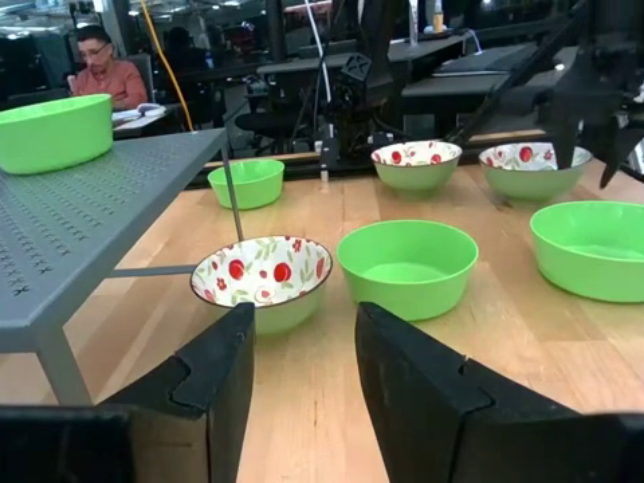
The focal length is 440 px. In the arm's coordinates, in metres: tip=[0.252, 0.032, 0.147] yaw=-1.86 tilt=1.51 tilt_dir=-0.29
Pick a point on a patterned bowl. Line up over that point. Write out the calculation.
Patterned bowl: pixel (260, 274)
Spot straight below the gripper: below the picture
Gap right in the picture ≈ -0.035 m
Gap up in the picture ≈ 0.288 m
Picture right, in the arm's axes = (cos(yaw), sin(yaw)) = (cos(-1.86), sin(-1.86)) = (-0.285, -0.958)
Picture up, in the arm's axes = (-sin(yaw), cos(yaw)) = (0.958, -0.285)
Move = gap right × picture right + gap up × picture up = -0.035 × (-0.285, -0.958) + 0.288 × (0.958, -0.285) = (0.286, -0.049) m
Target = tip + move = (0.252, 0.032) + (0.286, -0.049) = (0.538, -0.017) m
Distance to move = √(0.286² + (-0.049)²) = 0.290 m
Already lined up (within 0.02 m)? 0.290 ≥ 0.02, so no
